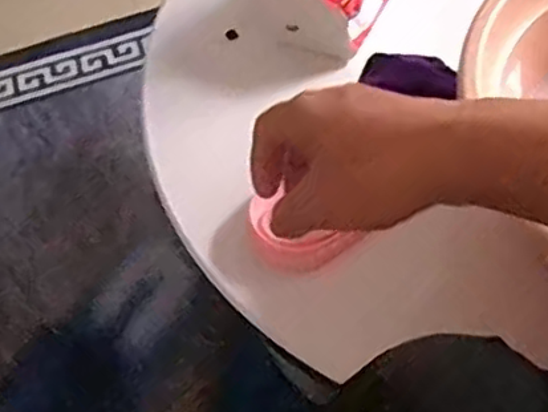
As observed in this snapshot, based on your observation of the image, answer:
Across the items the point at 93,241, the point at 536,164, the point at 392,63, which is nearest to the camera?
the point at 536,164

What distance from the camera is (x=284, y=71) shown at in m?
0.748

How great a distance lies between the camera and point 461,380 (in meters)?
0.440

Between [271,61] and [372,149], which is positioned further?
[271,61]

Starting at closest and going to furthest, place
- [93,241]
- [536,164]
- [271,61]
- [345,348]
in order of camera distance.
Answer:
[536,164] → [345,348] → [271,61] → [93,241]

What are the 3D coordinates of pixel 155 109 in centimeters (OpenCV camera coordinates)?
(-10.9, -9.2, 74.0)

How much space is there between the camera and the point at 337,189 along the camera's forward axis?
0.344m

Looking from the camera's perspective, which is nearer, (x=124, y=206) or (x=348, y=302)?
(x=348, y=302)

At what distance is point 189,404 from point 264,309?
1.407ft

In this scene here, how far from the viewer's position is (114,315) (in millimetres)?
1057

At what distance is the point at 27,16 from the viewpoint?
6.849ft

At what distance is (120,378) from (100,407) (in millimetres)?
45

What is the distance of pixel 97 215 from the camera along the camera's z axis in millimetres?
1229

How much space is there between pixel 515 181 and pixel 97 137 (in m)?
1.086

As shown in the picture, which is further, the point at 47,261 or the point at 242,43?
the point at 47,261

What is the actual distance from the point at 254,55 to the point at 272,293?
0.259m

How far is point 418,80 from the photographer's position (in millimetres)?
650

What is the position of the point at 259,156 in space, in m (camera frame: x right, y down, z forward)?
(-0.007, -0.028, 0.425)

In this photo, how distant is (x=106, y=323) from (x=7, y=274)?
0.794ft

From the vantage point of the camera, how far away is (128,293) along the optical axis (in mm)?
1078

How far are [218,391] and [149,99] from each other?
44.1 centimetres

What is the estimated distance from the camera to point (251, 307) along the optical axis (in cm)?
62.2

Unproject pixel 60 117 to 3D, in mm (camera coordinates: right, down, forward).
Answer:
(-353, -150, 1337)
